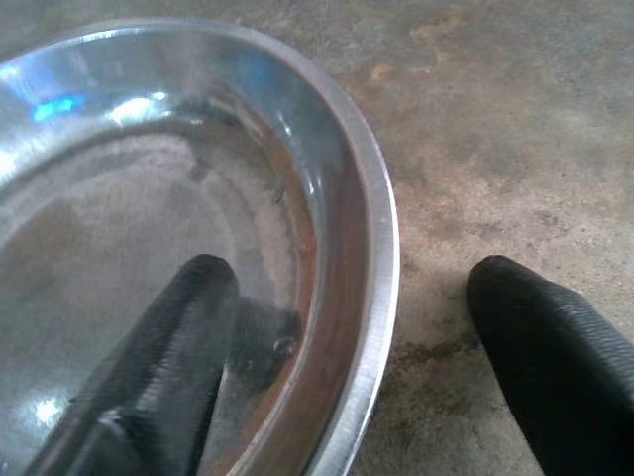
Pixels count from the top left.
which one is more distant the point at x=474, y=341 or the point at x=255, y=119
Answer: The point at x=255, y=119.
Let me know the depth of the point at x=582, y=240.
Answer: 11.1 cm.
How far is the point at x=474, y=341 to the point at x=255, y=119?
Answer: 9.9 cm.
